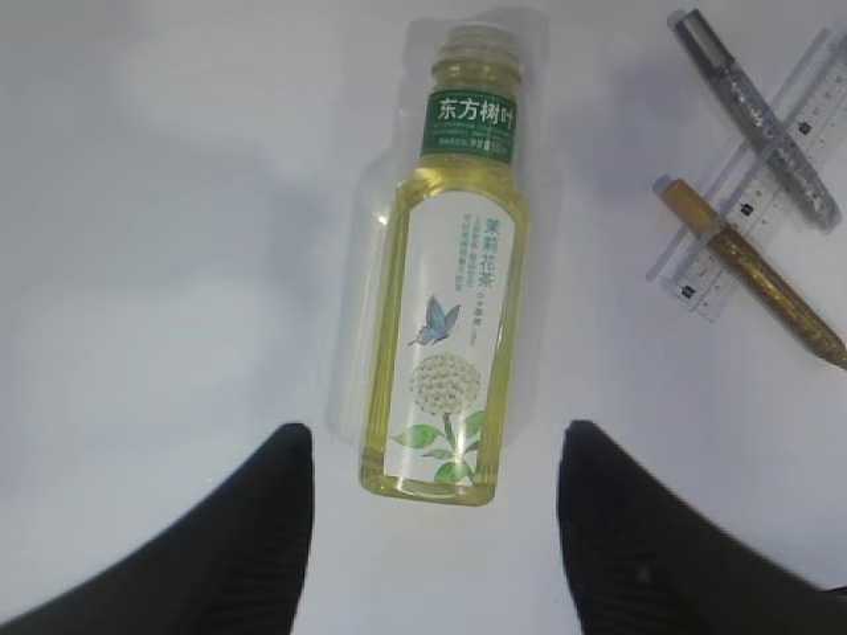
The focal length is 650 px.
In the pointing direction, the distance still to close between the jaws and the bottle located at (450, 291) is 14cm.
